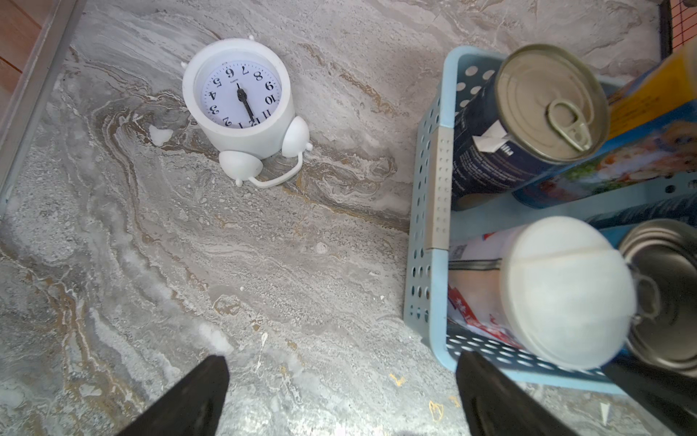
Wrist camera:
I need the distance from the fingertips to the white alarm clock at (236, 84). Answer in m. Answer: 0.222 m
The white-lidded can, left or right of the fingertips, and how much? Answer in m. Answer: 0.091 m right
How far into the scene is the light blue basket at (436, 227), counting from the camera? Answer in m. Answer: 0.153 m
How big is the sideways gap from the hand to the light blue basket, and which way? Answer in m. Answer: 0.059 m right
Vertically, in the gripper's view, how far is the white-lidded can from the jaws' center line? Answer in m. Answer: 0.016 m up
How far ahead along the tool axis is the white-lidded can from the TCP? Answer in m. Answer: 0.027 m
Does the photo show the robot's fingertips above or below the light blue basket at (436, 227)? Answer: below
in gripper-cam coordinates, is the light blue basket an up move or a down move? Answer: up
